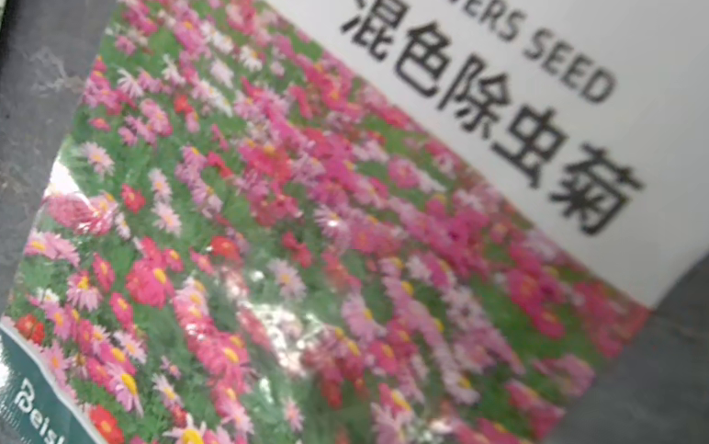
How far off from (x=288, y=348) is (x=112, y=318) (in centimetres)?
4.8

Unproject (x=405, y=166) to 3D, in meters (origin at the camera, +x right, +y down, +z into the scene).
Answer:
(0.008, -0.009, 0.102)

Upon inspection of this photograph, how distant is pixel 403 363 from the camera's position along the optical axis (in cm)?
10.6

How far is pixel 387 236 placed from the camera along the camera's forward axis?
10.5 cm

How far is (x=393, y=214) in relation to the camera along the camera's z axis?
0.342ft

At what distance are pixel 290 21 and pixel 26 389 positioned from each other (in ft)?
0.39

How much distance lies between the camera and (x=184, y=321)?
0.422ft

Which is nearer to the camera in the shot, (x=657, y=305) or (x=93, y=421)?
(x=657, y=305)

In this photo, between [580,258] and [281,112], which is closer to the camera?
[580,258]

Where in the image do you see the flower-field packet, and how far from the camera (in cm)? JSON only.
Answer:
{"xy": [314, 225], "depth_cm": 11.2}

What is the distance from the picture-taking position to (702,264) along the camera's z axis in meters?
0.09

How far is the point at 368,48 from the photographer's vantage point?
0.10 m

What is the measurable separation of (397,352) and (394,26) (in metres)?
0.05

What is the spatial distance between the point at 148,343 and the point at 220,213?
1.42 inches

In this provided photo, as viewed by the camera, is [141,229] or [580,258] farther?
[141,229]

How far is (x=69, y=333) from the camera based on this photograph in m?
0.15

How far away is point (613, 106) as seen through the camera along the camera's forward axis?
0.283 feet

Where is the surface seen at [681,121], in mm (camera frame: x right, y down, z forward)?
(42, -12, 83)
